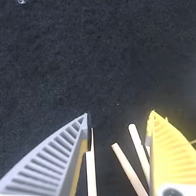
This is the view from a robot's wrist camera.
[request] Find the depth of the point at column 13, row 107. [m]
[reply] The estimated depth of the point at column 13, row 107 from the camera is 0.16 meters.
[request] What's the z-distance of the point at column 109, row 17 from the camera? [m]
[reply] Looking through the camera, the point at column 109, row 17 is about 0.19 meters away.
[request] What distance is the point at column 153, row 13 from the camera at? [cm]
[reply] The z-distance from the camera to the point at column 153, row 13 is 20 centimeters.
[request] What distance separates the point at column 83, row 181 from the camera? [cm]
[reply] The distance from the camera to the point at column 83, row 181 is 16 centimeters.
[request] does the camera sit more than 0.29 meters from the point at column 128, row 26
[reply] No
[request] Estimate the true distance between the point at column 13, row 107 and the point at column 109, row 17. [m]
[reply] The point at column 13, row 107 and the point at column 109, row 17 sit about 0.10 meters from each other.
